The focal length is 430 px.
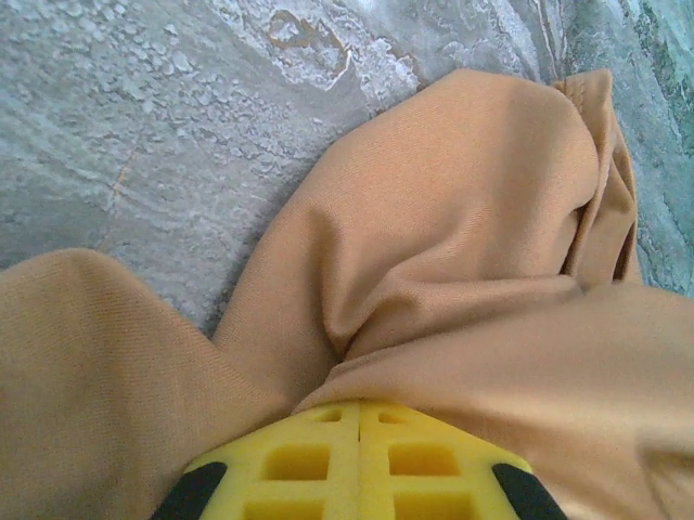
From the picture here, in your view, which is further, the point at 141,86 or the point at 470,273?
the point at 470,273

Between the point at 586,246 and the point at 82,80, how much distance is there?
16.4 cm

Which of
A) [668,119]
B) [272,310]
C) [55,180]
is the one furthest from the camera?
[668,119]

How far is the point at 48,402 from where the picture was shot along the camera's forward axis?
6.7cm

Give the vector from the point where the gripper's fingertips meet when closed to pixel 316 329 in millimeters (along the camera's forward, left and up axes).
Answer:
(3, 9, 19)

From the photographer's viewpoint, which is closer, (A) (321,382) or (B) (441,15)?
(A) (321,382)

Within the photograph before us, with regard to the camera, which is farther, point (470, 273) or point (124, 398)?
point (470, 273)

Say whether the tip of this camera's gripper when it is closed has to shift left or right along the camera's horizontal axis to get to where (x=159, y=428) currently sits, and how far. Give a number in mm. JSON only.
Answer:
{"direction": "left", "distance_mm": 35}

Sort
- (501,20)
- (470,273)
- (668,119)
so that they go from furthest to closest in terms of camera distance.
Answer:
(668,119) > (501,20) > (470,273)

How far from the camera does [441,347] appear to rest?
0.292 feet

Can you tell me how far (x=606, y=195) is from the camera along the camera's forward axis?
167 mm

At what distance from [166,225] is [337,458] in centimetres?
5.2

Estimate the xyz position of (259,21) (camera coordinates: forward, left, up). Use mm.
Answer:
(91, 20, 52)

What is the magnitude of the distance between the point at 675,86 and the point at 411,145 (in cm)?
23.3

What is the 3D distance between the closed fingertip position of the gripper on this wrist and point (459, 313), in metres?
0.033

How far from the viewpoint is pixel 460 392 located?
8.5 cm

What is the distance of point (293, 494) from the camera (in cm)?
5.8

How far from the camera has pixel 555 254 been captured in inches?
5.07

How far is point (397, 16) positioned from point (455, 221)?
0.058 metres

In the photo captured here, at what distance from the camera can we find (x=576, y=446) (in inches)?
3.68

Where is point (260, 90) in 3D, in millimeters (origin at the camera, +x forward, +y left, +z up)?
(92, 20, 37)

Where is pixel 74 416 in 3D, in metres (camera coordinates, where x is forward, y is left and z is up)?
(0.069, 0.046, -0.026)

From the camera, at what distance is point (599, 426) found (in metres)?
0.092

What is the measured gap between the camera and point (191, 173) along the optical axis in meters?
0.084

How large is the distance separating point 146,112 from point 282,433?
6.3cm

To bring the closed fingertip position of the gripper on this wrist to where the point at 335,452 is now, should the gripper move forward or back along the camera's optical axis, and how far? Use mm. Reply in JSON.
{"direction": "back", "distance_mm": 26}

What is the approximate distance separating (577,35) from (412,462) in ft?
0.609
